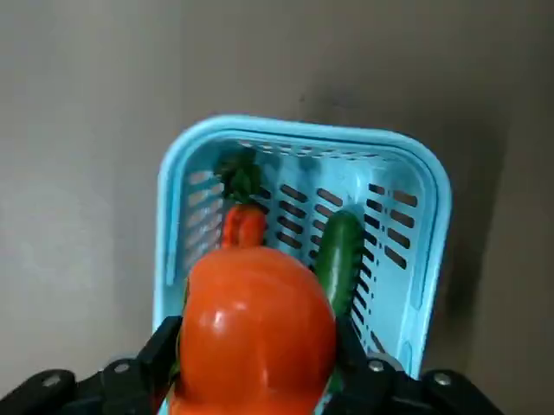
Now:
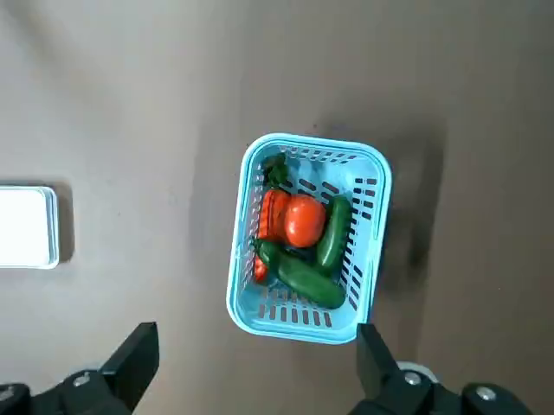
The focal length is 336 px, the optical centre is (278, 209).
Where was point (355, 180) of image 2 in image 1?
[369, 186]
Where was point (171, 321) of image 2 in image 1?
hidden
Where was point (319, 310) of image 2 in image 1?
hidden
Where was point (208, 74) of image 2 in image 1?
[124, 17]
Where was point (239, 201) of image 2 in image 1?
[160, 249]
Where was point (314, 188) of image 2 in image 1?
[304, 199]
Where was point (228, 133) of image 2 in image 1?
[165, 115]
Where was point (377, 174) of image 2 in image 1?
[420, 188]
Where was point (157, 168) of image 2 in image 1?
[56, 173]
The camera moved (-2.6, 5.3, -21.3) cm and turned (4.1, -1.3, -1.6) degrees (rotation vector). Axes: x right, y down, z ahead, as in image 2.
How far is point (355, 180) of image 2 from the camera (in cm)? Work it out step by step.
Match in image 1: (369, 186)
Lens distortion: small
Without the rotation = (369, 186) rotated by (-4.1, 1.3, 1.6) degrees = (377, 213)
Parallax in y = 213 - 180 = 33 px
Pixels from centre = 213 - 209 = 4 px
Depth = (focal length * move down - pixels from centre * move ahead) / parallax = (336 * 5.3 - 4 * (-21.3)) / 33 = (1780.8 - (-85.2)) / 33 = 1866 / 33 = 56.5 cm
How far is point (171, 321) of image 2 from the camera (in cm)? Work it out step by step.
Match in image 1: hidden, so can't triangulate
Depth by eye ~ 62.3 cm
